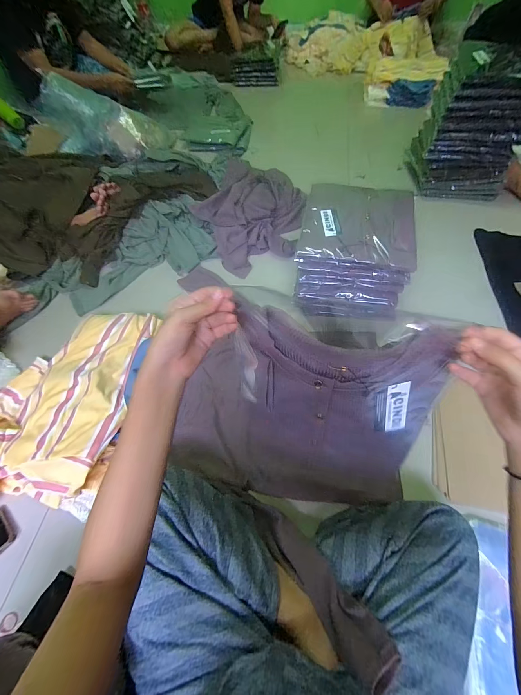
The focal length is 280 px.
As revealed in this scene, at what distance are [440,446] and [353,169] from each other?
1149 mm

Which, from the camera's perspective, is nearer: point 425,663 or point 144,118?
point 425,663

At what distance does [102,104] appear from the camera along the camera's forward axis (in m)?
1.150

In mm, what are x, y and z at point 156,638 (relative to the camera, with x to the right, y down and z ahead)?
(-134, 378, 392)

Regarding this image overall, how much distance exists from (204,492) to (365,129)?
5.598ft

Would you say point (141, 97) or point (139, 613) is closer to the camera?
point (139, 613)

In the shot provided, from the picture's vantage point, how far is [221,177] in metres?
1.064

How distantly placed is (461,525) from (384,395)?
1.004 ft

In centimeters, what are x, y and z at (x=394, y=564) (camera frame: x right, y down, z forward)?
(20.1, 32.3, 43.2)

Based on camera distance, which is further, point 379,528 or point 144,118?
point 144,118

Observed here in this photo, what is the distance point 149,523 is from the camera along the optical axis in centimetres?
28.7

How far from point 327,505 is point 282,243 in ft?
2.494

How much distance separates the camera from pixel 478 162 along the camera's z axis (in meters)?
0.935

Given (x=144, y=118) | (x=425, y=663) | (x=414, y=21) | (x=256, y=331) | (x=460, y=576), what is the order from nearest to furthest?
(x=256, y=331) → (x=425, y=663) → (x=460, y=576) → (x=144, y=118) → (x=414, y=21)

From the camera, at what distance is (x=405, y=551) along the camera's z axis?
437 mm

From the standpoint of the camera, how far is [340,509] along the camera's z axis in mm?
551

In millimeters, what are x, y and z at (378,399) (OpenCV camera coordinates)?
(140, 60, 331)

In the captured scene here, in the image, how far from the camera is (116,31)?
1.616 metres

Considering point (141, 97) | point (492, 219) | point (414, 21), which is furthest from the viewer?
point (414, 21)

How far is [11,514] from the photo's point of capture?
588mm

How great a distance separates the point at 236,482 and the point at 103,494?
0.359m

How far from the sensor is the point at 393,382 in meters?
0.311

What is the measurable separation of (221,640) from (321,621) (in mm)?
141
